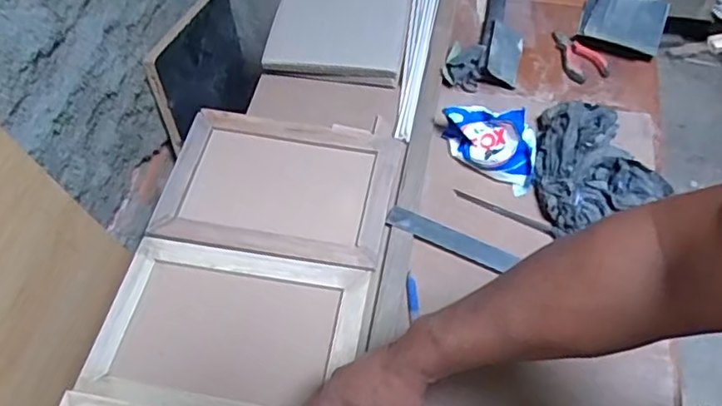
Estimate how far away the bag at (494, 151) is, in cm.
80.4
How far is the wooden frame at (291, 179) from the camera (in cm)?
79.1
